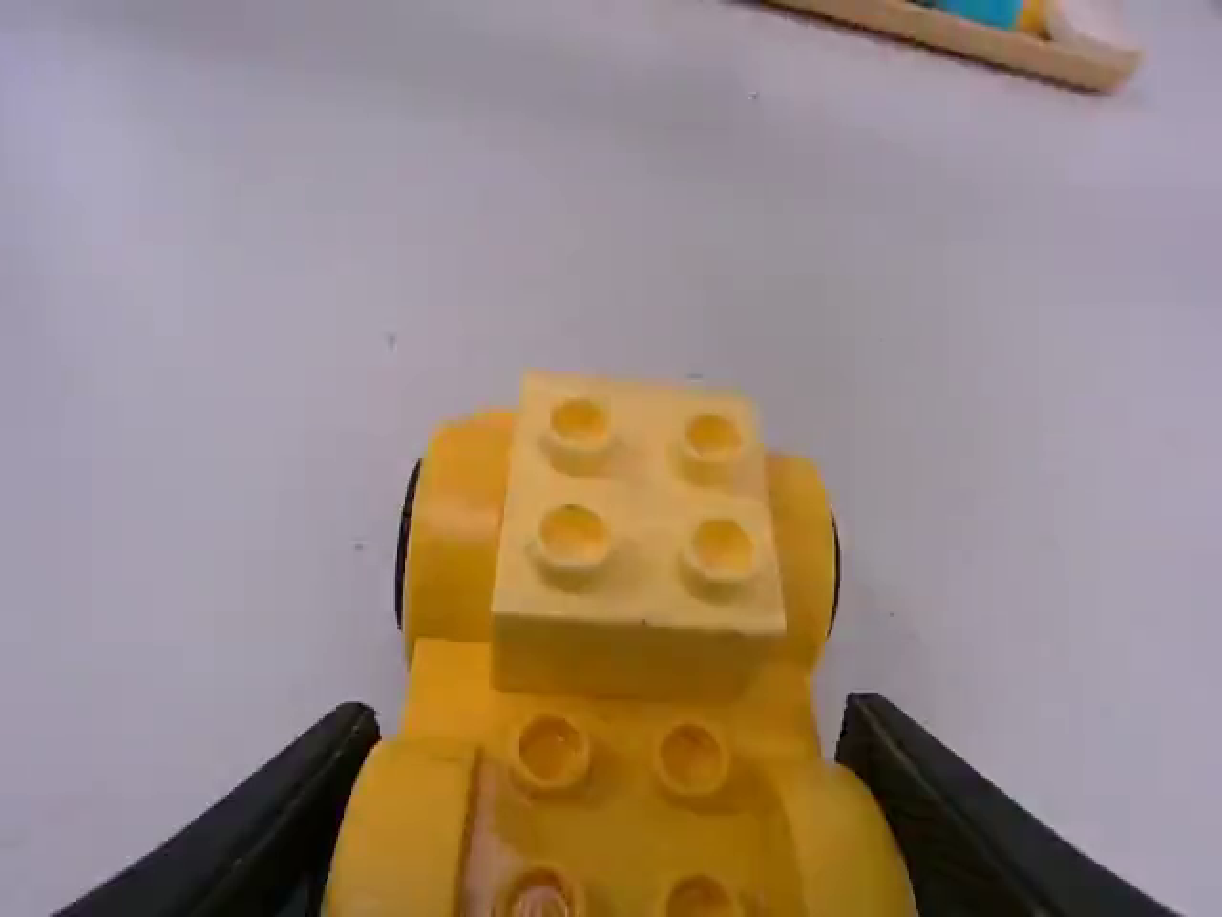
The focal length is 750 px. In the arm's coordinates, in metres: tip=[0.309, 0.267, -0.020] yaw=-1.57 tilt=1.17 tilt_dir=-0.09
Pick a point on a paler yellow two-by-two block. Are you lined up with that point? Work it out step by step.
Paler yellow two-by-two block: at (640, 646)
Where the gripper would land if lowered vertically: (618, 742)
Offset right in the picture ≈ -0.001 m
Offset up in the picture ≈ 0.005 m
Picture right, in the arm's axes = (cos(yaw), sin(yaw)) = (cos(-1.57), sin(-1.57)) = (0.001, -1.000)
Picture up, in the arm's axes = (-sin(yaw), cos(yaw)) = (1.000, 0.001)
Move = offset right · picture right + offset up · picture up = -0.001 · (0.001, -1.000) + 0.005 · (1.000, 0.001) = (0.005, 0.001) m
New position = tip + move = (0.309, 0.267) + (0.005, 0.001) = (0.314, 0.268) m
Length of the move = √(0.005² + 0.001²) = 0.005 m
Lined up (within 0.02 m)? 0.005 < 0.02, so yes
